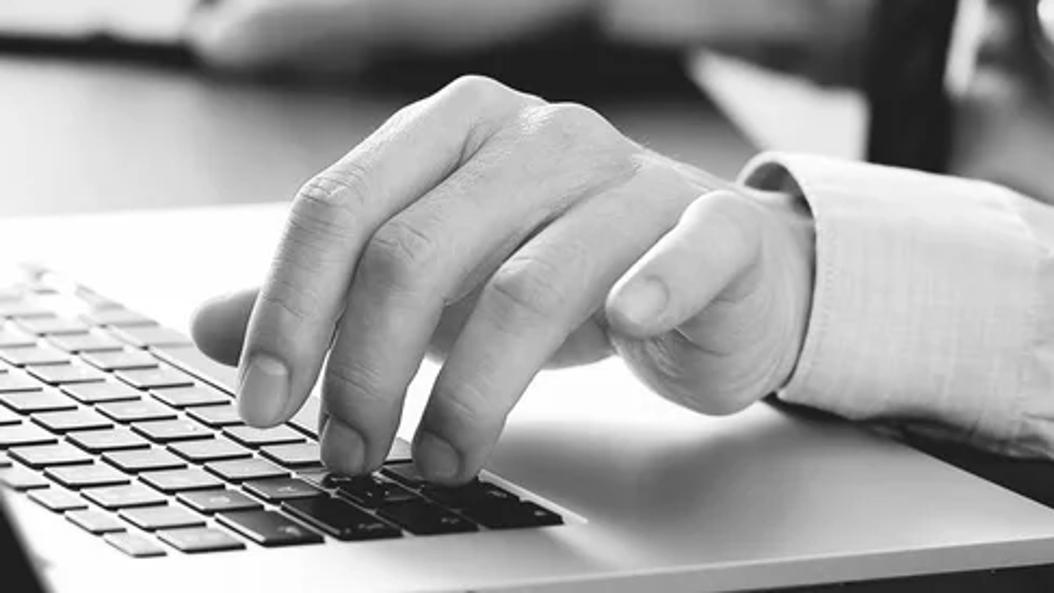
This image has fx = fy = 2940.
[request] What's the end-to-end length of the keyboard key located at (x=340, y=518)? Report lengths in inches. Just the number.
[reply] 0.9
[request] From where this photo was taken, how far away is the keyboard key located at (x=340, y=518)? Report lengths in inches. Just the number.
[reply] 22.6
